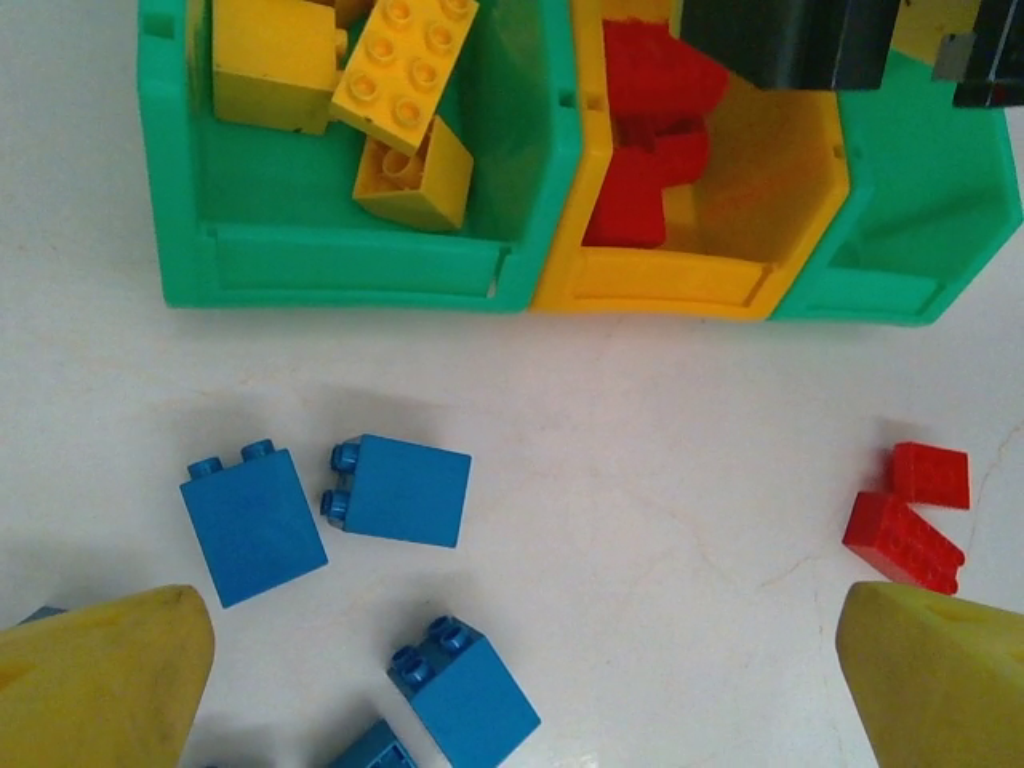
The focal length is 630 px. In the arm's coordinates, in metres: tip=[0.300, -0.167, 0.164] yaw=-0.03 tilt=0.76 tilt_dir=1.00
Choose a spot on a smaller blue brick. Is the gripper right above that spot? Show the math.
Smaller blue brick: at (400, 488)
Going straight down, the gripper lands at: (341, 550)
Offset right in the picture ≈ 0.012 m
Offset up in the picture ≈ 0.021 m
Picture right, in the arm's axes = (cos(yaw), sin(yaw)) = (cos(-0.03), sin(-0.03)) = (1.000, -0.030)
Picture up, in the arm's axes = (-sin(yaw), cos(yaw)) = (0.030, 1.000)
Move = offset right * picture right + offset up * picture up = 0.012 * (1.000, -0.030) + 0.021 * (0.030, 1.000) = (0.013, 0.021) m
Target = tip + move = (0.300, -0.167) + (0.013, 0.021) = (0.313, -0.146) m
Length of the move = sqrt(0.013^2 + 0.021^2) = 0.025 m
Lined up (within 0.02 m)? 0.025 >= 0.02, so no
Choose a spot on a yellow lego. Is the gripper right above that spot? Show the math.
Yellow lego: at (404, 56)
Going straight down, the gripper lands at: (341, 550)
Offset right in the picture ≈ 0.005 m
Offset up in the picture ≈ 0.166 m
Picture right, in the arm's axes = (cos(yaw), sin(yaw)) = (cos(-0.03), sin(-0.03)) = (1.000, -0.030)
Picture up, in the arm's axes = (-sin(yaw), cos(yaw)) = (0.030, 1.000)
Move = offset right * picture right + offset up * picture up = 0.005 * (1.000, -0.030) + 0.166 * (0.030, 1.000) = (0.010, 0.166) m
Target = tip + move = (0.300, -0.167) + (0.010, 0.166) = (0.310, -0.001) m
Length of the move = sqrt(0.010^2 + 0.166^2) = 0.166 m
Lined up (within 0.02 m)? 0.166 >= 0.02, so no
